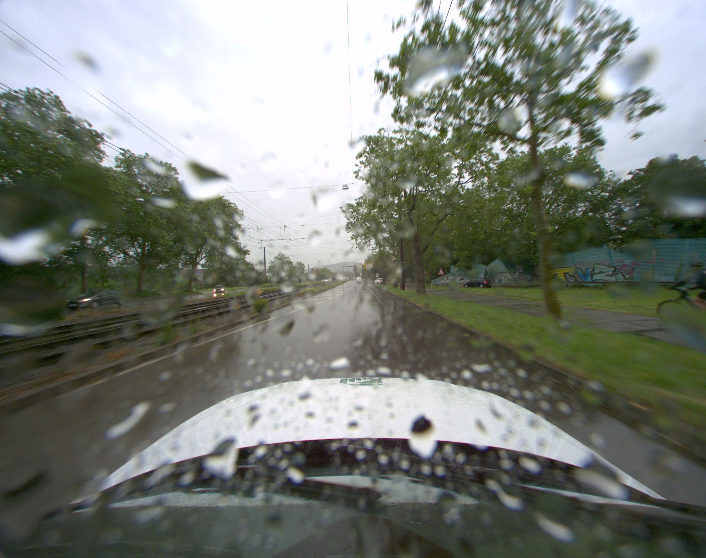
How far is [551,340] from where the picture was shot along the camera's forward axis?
200 inches

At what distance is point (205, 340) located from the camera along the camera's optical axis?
6734mm

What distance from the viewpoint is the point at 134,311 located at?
46.6 feet

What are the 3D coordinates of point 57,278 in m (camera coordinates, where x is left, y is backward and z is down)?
(26.73, -23.46, 0.05)

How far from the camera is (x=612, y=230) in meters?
27.7

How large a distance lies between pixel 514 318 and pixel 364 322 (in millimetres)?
4914

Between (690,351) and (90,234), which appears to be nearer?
(690,351)

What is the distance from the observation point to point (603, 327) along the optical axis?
6736 millimetres

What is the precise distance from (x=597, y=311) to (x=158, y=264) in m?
51.4

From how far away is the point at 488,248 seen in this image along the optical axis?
49.6 m

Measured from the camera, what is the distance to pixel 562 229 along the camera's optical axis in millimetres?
31911

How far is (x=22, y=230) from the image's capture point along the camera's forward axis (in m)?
20.4

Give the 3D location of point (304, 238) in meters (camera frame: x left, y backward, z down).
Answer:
(5.70, -28.21, -4.09)

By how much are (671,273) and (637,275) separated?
86.0 inches

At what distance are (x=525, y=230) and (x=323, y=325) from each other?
32.4 metres

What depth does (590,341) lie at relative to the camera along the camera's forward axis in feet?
17.2

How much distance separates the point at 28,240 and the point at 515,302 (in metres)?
37.1

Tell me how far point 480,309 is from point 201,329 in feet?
32.6

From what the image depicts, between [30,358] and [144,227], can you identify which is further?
[144,227]

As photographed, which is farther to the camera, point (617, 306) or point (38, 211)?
point (38, 211)

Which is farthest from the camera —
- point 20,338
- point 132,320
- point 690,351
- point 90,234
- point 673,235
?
point 90,234

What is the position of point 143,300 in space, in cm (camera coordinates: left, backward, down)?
(2399, -2951, 249)

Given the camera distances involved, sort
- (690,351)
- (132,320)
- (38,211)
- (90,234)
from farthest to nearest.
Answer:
(90,234), (38,211), (132,320), (690,351)
